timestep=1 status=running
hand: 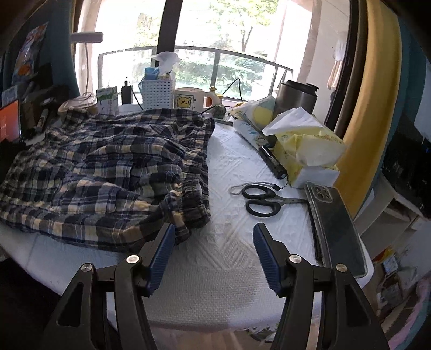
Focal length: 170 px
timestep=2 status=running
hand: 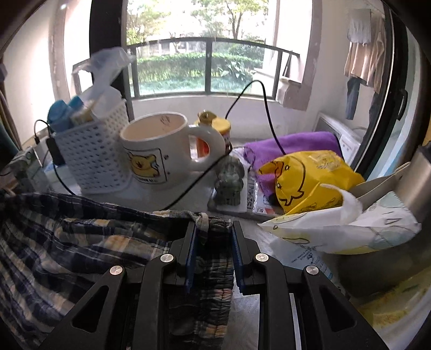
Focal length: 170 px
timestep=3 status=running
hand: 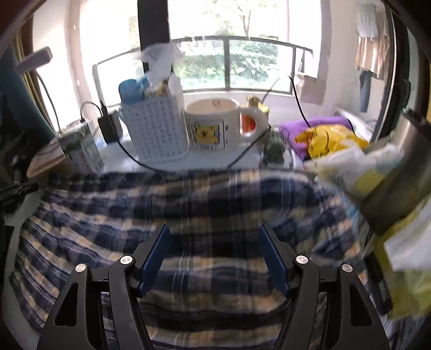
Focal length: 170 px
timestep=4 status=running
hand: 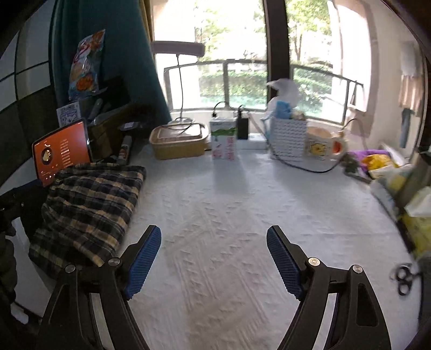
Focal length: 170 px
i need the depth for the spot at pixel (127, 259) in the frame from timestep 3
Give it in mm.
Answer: 70
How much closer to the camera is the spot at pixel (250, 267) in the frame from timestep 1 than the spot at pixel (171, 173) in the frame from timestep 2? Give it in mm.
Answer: 60
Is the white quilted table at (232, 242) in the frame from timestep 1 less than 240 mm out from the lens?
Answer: Yes.
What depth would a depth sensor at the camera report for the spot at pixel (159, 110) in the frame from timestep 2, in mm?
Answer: 1518
